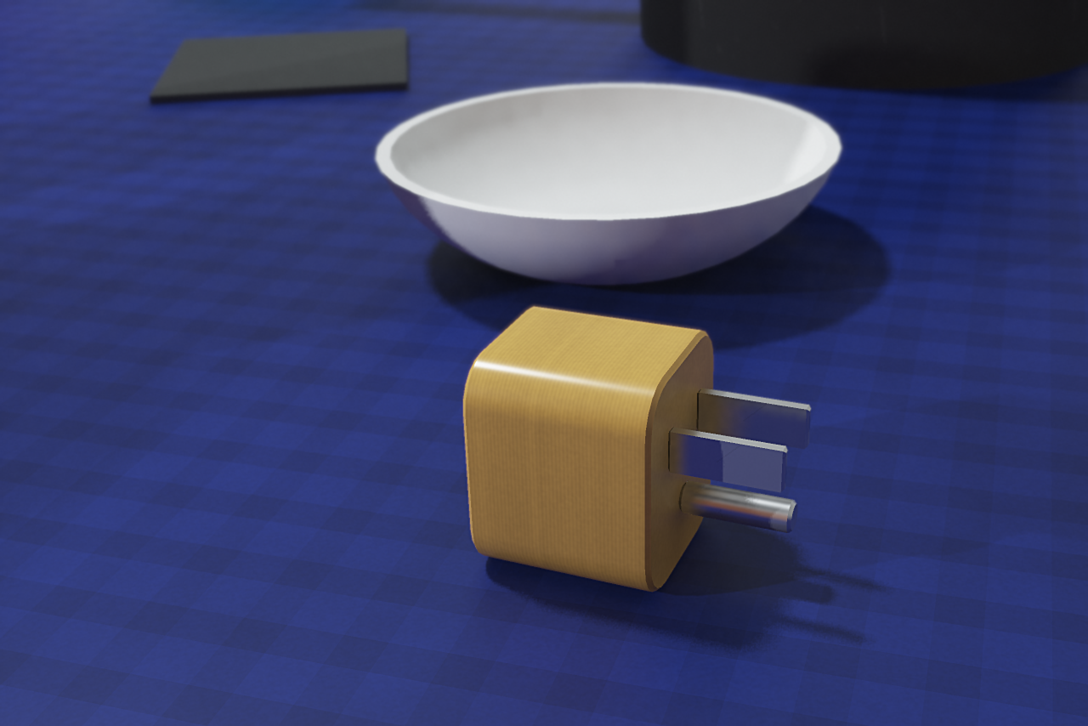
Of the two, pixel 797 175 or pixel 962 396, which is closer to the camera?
pixel 962 396

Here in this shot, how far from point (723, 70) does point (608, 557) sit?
299 millimetres

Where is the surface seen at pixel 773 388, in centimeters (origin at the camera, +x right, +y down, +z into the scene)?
(4.2, 0.5, 25.9)

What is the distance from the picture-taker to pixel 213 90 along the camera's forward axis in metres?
0.46

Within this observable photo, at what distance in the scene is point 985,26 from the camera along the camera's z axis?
0.43 metres

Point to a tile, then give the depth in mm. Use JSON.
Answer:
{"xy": [285, 66], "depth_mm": 483}

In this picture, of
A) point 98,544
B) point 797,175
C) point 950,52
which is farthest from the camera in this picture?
point 950,52

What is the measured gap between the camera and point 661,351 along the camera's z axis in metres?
0.20

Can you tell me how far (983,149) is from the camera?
0.38m

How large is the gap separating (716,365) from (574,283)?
0.04m

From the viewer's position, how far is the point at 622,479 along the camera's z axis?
0.623 feet

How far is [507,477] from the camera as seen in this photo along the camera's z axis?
198mm

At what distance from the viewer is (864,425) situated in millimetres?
245

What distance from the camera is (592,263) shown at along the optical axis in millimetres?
281

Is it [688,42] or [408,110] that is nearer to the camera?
[408,110]

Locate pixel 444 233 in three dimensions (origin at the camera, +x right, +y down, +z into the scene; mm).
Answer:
(-20, -27, 292)

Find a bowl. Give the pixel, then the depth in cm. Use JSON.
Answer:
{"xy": [608, 174], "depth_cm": 35.3}

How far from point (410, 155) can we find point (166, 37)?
256 mm

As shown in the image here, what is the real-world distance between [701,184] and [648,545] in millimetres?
167
